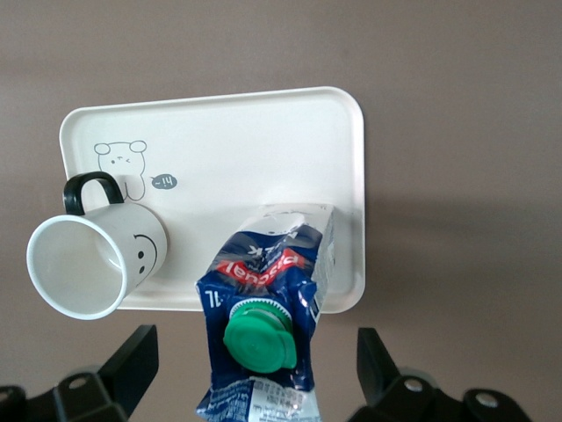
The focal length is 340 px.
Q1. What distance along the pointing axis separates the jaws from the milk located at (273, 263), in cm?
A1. approximately 2.4 cm

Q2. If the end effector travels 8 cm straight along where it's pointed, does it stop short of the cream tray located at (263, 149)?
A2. yes

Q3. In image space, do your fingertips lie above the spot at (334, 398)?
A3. yes

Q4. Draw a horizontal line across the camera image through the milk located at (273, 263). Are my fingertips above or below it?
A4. below

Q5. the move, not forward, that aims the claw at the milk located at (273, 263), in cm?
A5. right 0.6 cm / up 3.0 cm

